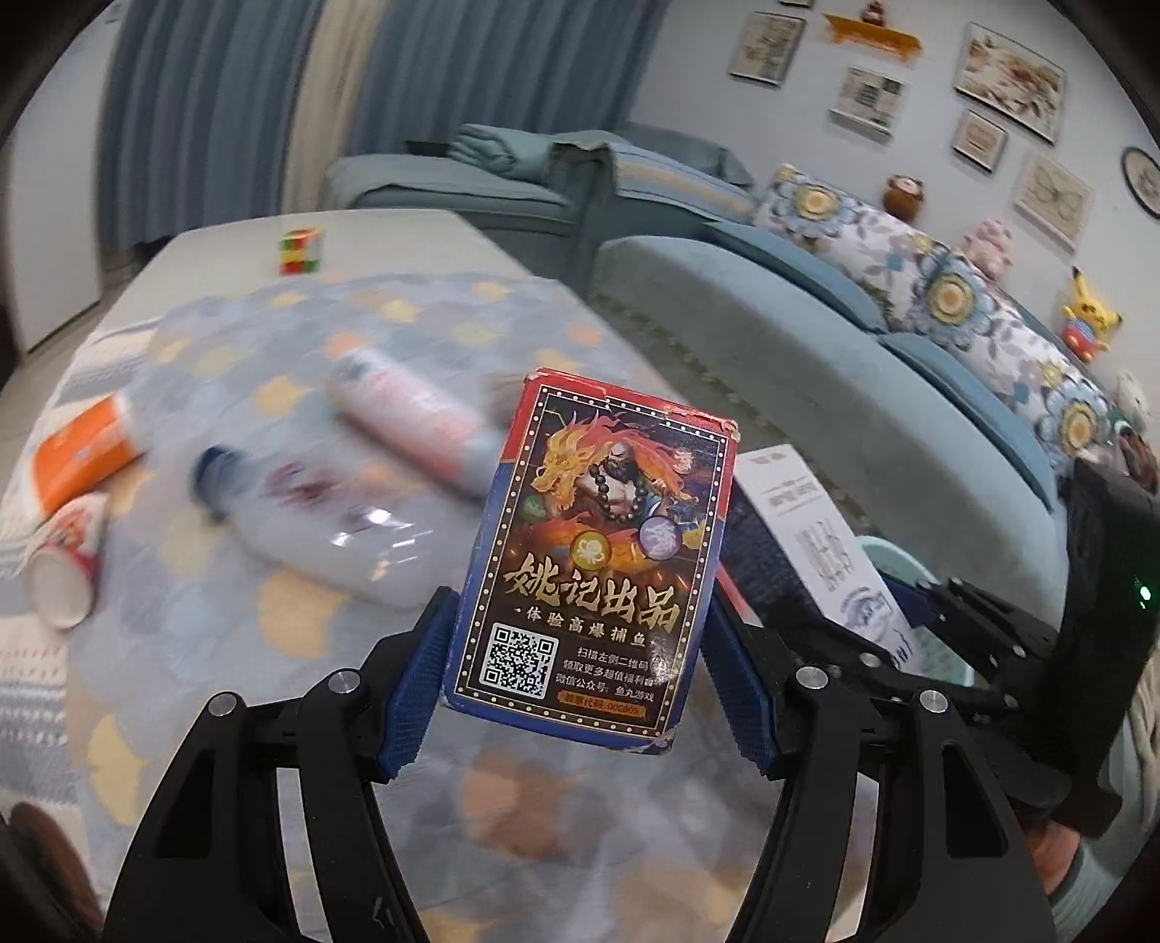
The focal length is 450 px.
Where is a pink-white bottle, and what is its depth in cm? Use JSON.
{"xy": [414, 421], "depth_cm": 26.6}
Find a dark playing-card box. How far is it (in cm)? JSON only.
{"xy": [610, 552], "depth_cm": 10.2}
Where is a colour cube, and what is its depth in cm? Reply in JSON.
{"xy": [301, 251], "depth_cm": 47.2}
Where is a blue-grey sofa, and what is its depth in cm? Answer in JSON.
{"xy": [797, 348], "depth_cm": 82.2}
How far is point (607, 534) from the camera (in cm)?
10.3
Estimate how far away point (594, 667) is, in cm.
9.4
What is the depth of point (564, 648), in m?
0.095
